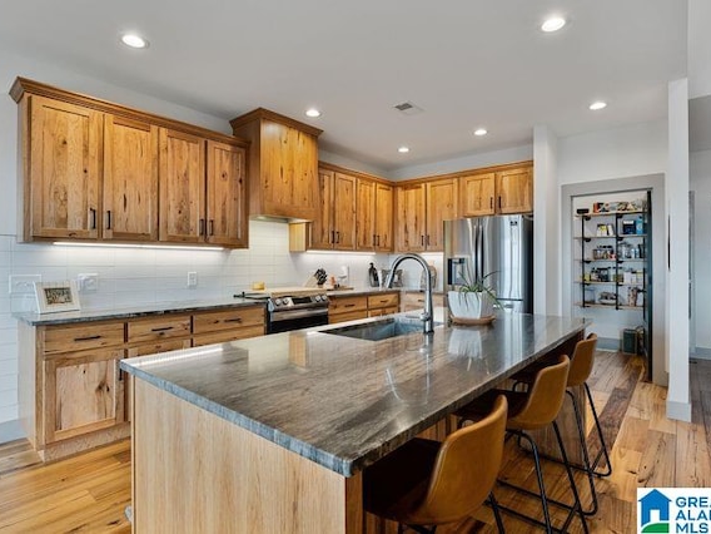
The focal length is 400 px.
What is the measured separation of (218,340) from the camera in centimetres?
318

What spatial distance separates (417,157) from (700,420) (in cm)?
395

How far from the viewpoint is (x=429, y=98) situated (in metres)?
3.48

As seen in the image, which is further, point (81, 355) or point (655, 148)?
point (655, 148)

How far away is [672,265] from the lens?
10.3 ft

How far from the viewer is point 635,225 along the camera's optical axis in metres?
5.35

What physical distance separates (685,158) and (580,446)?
2349 millimetres

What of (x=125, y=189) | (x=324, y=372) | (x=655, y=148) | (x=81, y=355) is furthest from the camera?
(x=655, y=148)

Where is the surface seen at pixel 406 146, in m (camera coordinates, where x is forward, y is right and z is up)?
(4.87, 0.61, 1.46)

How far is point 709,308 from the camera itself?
4.93 meters

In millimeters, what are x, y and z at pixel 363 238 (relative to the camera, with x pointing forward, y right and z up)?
(5234, 106, 366)

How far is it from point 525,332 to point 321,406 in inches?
53.0

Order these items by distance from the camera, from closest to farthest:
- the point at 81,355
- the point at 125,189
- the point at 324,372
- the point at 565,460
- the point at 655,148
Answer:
1. the point at 324,372
2. the point at 565,460
3. the point at 81,355
4. the point at 125,189
5. the point at 655,148

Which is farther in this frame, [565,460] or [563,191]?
[563,191]

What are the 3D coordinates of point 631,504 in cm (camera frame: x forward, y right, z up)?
(198, 136, -117)

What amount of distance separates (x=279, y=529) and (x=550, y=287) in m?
4.20

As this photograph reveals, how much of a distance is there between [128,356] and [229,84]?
2169 millimetres

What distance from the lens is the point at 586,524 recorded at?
1808 mm

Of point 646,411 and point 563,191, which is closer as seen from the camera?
point 646,411

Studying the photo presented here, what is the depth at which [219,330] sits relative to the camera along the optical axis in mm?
3203

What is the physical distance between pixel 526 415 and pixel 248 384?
3.45ft

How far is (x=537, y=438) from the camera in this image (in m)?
2.46

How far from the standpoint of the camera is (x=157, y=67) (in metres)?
2.91
